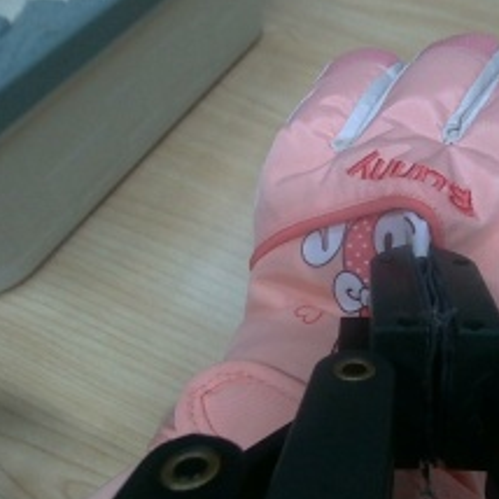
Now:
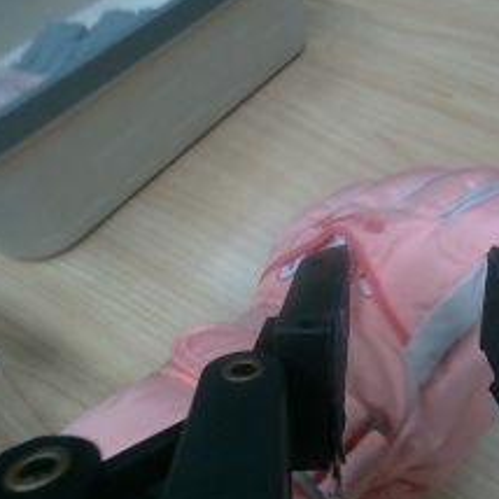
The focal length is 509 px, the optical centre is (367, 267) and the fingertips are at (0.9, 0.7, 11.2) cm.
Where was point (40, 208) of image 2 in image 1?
out of view
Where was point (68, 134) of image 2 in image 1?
[14, 153]
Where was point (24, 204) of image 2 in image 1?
out of view
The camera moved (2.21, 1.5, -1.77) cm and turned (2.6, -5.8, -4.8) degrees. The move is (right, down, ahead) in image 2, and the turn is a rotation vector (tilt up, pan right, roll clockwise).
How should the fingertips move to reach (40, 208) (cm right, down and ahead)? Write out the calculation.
In image 1: out of view, so can't triangulate
Depth ≈ 24.2 cm
Right of the camera ≈ -15.7 cm
Down from the camera ≈ -2.8 cm
Offset = (right, down, depth) − fingertips = (-15.7, -2.8, 24.2) − (0.9, 0.7, 11.2) = (-16.6, -3.5, 13.0) cm
Would closing now pinch that exact spot? no
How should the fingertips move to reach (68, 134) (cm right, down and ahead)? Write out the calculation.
In image 1: (14, 153)
Lens distortion: small
Corrected for the turn = (14, 153) rotated by (-2.6, 5.8, 4.8) degrees = (97, 158)
Disparity in x = 97 − 68 = 29 px
Pixels from centre = 97 − 367 = -270 px
Depth = (focal length × move right − pixels from centre × move ahead) ÷ disparity = (509 × 2.21 − (-270) × (-1.77)) ÷ 29 = (1124.89 − 477.9) ÷ 29 = 646.99 ÷ 29 = 22.3 cm
Right of the camera ≈ -13.2 cm
Down from the camera ≈ -6.0 cm
Offset = (right, down, depth) − fingertips = (-13.2, -6.0, 22.3) − (0.9, 0.7, 11.2) = (-14.1, -6.7, 11.1) cm
Would closing now pinch that exact spot? no
